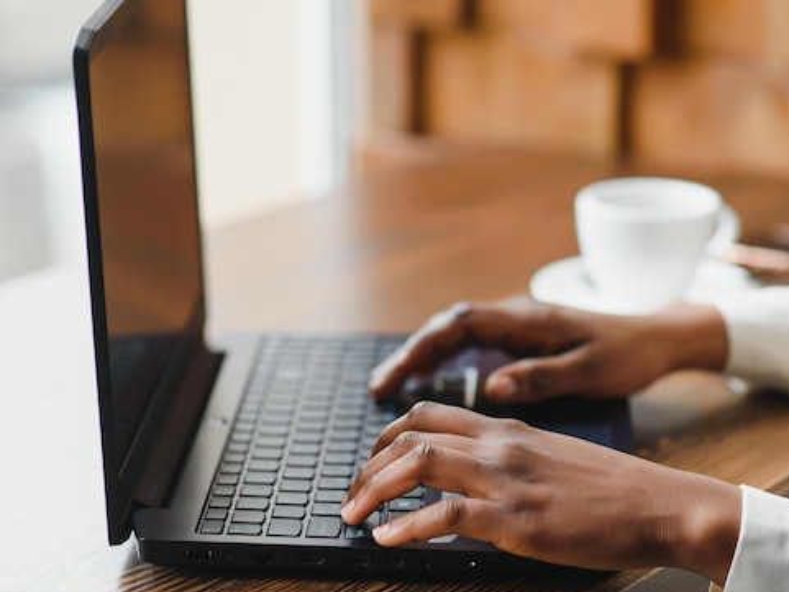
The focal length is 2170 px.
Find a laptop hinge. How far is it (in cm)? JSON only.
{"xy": [177, 428], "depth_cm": 124.5}
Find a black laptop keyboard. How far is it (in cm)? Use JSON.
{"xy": [302, 441], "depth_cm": 124.2}
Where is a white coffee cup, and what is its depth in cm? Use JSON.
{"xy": [648, 238], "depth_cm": 144.2}
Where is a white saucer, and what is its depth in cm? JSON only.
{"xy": [586, 297], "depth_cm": 148.3}
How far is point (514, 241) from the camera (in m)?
1.665
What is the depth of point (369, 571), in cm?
112.6
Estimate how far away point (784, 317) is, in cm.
137.9
